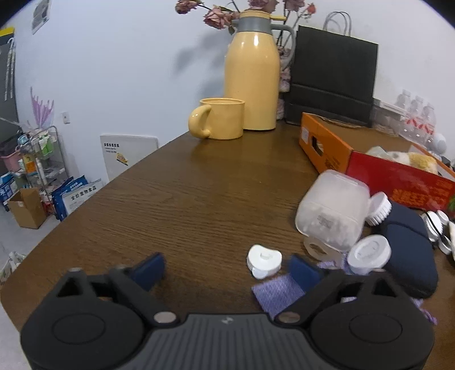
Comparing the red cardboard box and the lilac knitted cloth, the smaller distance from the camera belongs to the lilac knitted cloth.
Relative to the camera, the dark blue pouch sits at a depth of 5.0 inches.
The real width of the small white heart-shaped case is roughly 1.1 inches.
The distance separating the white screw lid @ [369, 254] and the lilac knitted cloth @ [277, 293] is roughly 3.3 inches.
